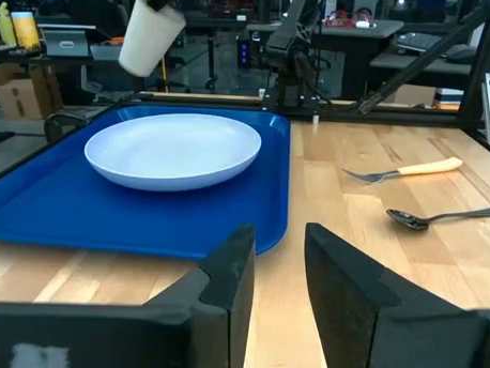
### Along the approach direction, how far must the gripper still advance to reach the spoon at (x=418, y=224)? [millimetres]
245 mm.

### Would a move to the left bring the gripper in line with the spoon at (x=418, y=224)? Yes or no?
No.

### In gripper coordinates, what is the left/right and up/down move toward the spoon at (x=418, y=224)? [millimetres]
179 mm right; 122 mm down.

